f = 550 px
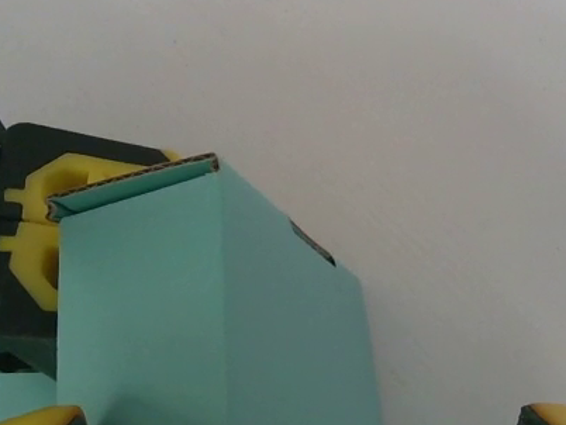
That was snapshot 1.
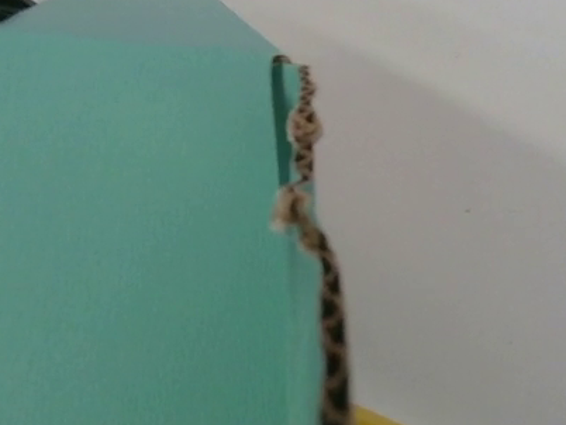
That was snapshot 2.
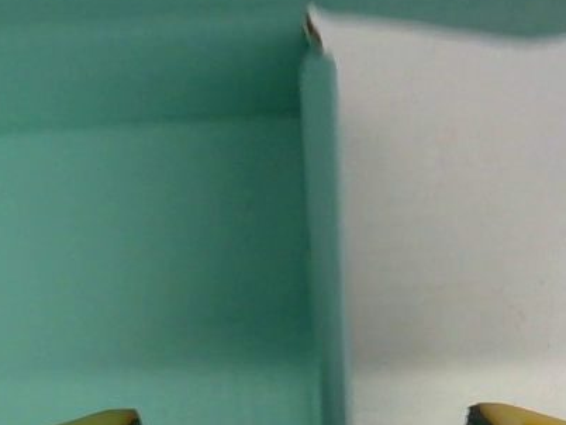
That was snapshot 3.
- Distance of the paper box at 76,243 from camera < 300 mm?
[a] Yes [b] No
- a
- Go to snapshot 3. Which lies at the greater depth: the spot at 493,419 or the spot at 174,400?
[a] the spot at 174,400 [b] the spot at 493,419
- a
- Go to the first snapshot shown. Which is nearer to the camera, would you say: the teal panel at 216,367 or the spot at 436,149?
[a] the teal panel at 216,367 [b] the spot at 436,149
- a
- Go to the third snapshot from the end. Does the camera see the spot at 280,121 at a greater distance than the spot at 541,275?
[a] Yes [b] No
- a
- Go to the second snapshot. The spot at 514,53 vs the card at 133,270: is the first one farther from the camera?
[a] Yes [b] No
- a
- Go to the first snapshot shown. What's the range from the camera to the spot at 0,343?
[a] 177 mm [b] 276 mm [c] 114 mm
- c
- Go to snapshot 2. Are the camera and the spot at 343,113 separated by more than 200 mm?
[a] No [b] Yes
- b
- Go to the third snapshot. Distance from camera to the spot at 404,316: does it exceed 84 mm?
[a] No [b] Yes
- b
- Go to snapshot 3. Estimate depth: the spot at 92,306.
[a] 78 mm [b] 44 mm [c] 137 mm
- c
